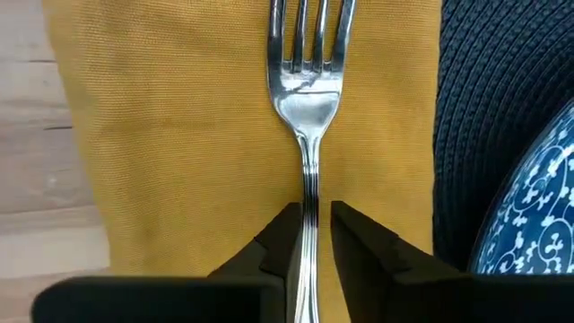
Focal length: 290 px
Q1. In the camera's picture, would you move the gripper up or down to point at the thin polished fork?
A1. up

Q2. how far to the cloth seen at (x=190, y=149) from the fingertips
In mm, please.
A2. approx. 52 mm

Q3. Tell me the sideways offset of the thin polished fork relative to the end effector. In mm, please.
A3. left: 5 mm

